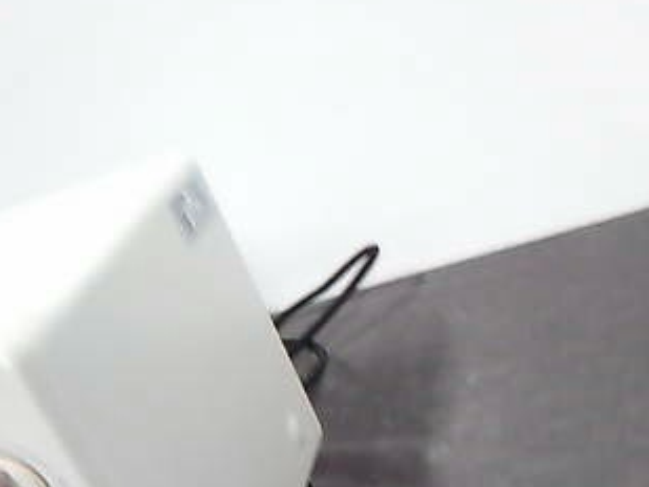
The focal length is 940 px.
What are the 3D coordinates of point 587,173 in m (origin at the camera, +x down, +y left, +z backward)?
(-0.051, -0.190, -0.682)

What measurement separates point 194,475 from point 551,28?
417 millimetres

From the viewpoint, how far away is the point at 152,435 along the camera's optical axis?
358 mm

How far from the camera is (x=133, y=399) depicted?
35.3 centimetres

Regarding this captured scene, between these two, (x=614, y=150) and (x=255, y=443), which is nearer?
(x=255, y=443)

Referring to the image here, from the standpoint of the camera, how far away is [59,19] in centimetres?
70.1

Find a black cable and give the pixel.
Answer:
(328, 297)

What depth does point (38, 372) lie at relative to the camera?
0.31 meters

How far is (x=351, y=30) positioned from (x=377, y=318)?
210 millimetres

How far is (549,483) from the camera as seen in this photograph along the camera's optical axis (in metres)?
0.45

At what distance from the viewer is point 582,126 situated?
670 millimetres

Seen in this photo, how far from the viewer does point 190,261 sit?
0.43 metres

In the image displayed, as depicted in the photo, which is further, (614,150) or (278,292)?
(278,292)

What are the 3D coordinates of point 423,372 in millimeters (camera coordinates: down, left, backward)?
(83, -64, -603)

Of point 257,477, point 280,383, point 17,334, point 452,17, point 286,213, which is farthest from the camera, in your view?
point 286,213

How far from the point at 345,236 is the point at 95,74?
0.717 ft

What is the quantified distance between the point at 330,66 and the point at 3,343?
42.4 centimetres

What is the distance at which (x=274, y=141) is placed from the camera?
710mm
